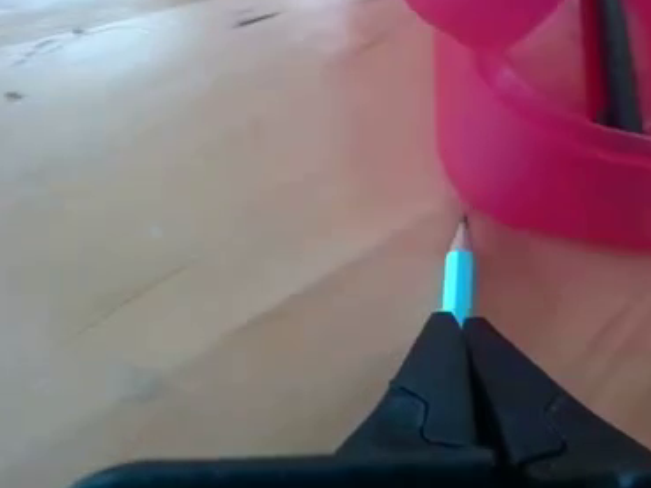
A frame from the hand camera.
- far object the surface at (138, 0) vs the surface at (269, 219): surface at (138, 0)
- camera-to-surface at (224, 27) distance (centimetres): 12.9
- the surface at (337, 25) z distance from camera (centimetres): 12.9
